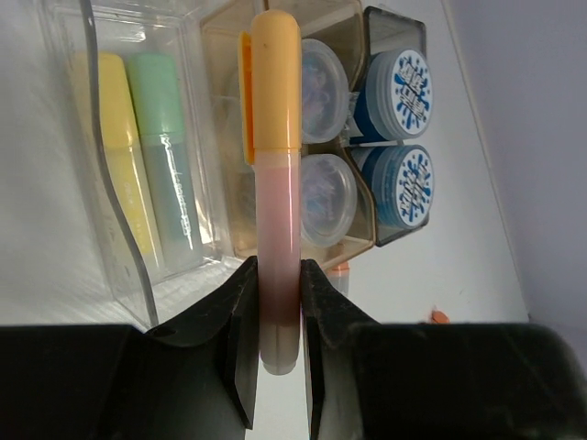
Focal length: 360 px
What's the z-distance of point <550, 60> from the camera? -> 17.9 inches
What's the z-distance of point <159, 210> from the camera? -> 7.5 inches
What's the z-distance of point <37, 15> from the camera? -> 6.3 inches
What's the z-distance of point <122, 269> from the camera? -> 7.7 inches
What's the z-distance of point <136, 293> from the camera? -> 8.0 inches
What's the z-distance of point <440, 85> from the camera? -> 17.2 inches
